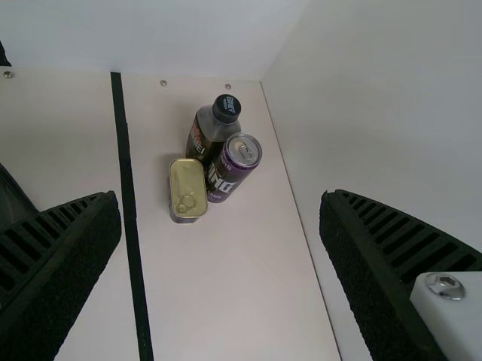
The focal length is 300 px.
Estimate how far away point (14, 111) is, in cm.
47.1
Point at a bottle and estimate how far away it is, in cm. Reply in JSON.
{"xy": [215, 124], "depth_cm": 43.4}
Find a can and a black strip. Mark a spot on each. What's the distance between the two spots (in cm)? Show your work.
Can: at (242, 153), depth: about 41.3 cm
Black strip: at (144, 342), depth: about 41.1 cm
Difference in the image plane: about 29.7 cm
Depth difference = 41.3 - 41.1 = 0.2 cm
Straight-line distance = sqrt(difference in the image plane^2 + depth difference^2) = sqrt(29.7^2 + 0.2^2) = 29.7 cm
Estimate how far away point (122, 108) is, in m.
0.540
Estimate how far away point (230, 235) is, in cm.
51.8
